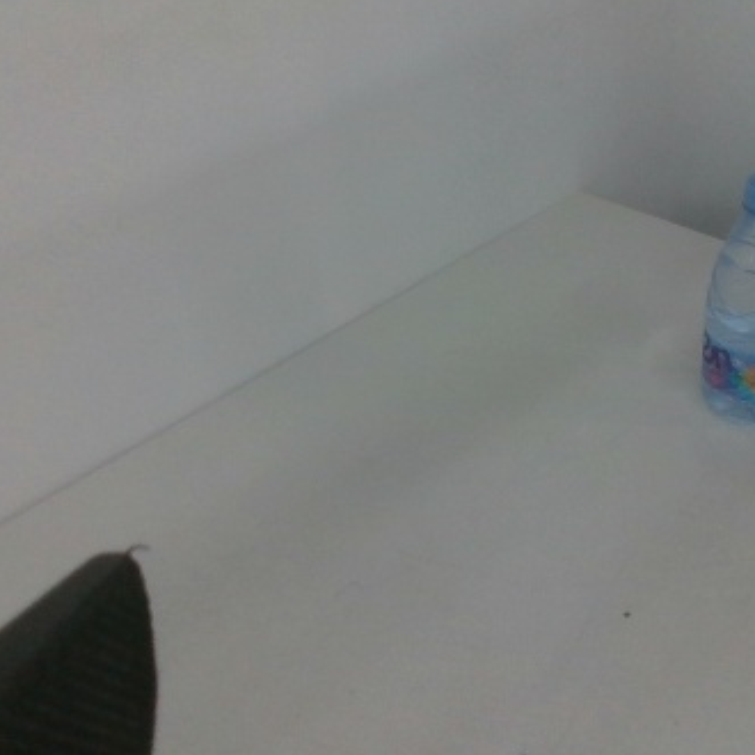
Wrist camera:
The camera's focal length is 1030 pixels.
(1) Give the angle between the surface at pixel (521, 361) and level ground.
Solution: 0°
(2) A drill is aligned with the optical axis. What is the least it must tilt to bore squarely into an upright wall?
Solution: 38°
